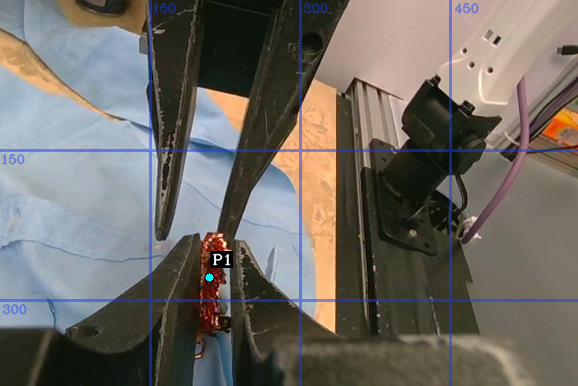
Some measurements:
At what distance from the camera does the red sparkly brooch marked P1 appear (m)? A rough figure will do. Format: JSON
{"estimate_m": 0.13}

